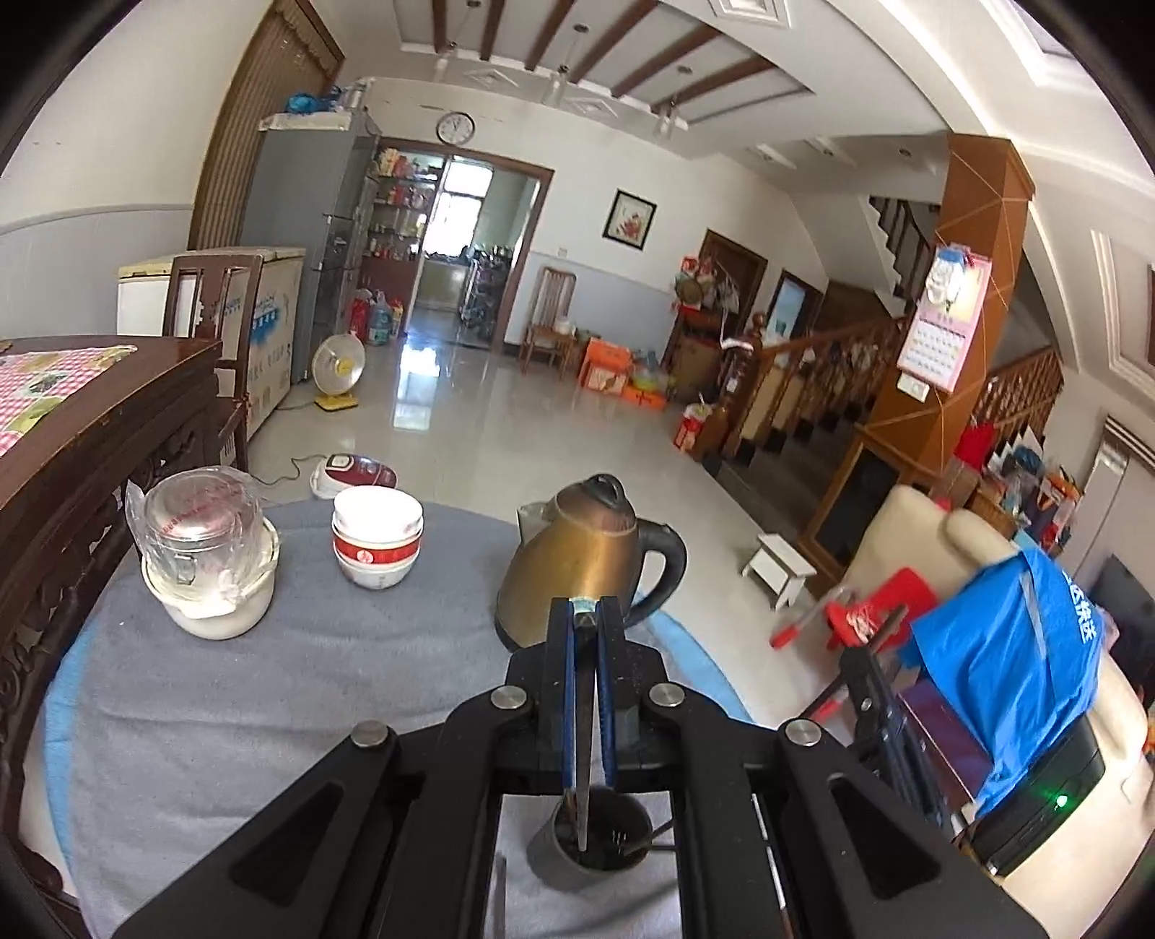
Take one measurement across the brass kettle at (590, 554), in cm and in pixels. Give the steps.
Physical size ≈ 21.1 cm
Opposite edges: (504, 573), (679, 536)
Size in pixels = √((679 - 504)² + (573 - 536)²) = 179 px
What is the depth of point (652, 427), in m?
3.729
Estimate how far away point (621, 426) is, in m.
3.476
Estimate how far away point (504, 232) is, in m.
3.963
